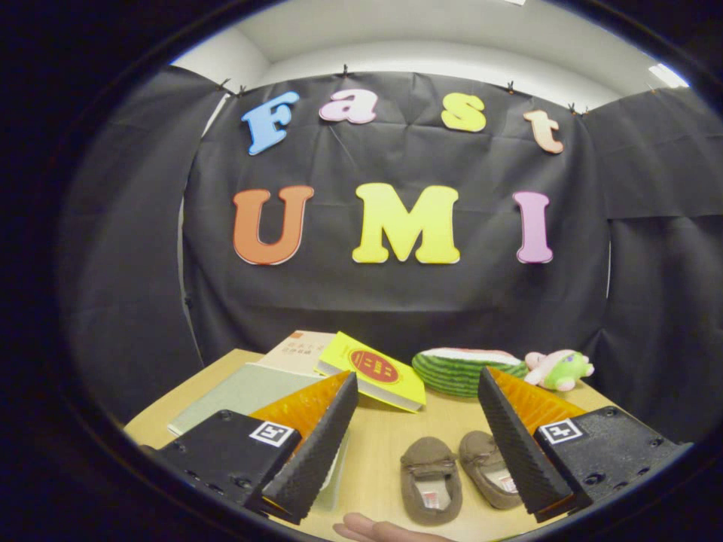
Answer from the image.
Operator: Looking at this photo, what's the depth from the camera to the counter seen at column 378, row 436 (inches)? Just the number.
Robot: 15.3
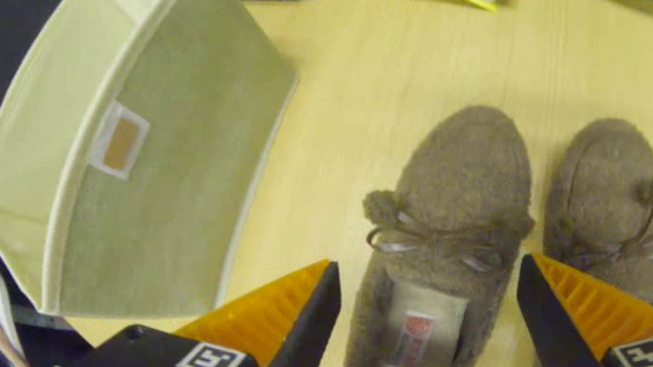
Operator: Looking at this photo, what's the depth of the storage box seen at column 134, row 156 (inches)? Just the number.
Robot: 8.2
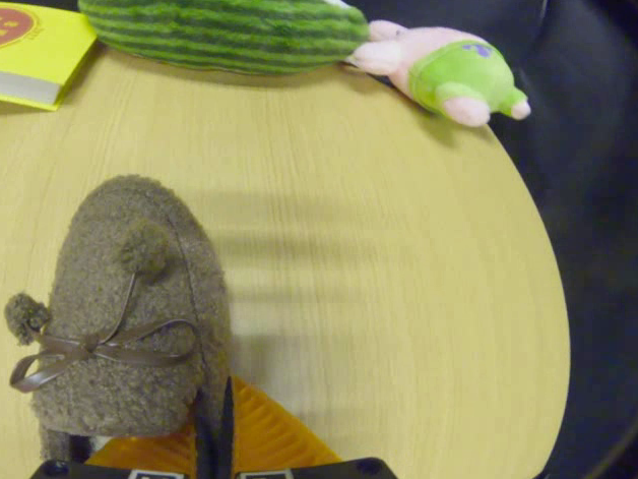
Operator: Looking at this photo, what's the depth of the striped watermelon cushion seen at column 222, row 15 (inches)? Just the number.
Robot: 8.1
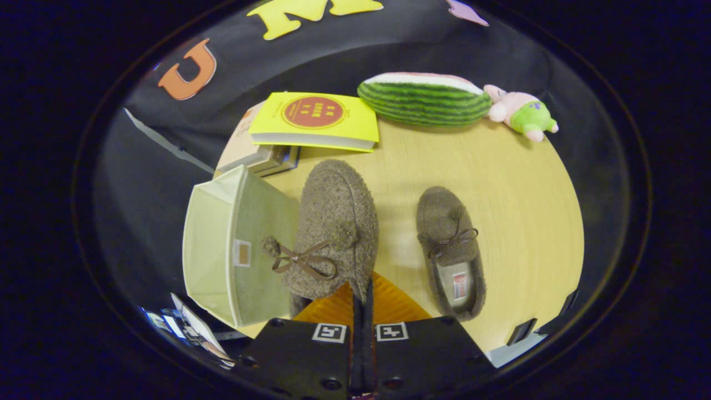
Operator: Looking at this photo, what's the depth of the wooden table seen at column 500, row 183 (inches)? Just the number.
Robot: 11.4
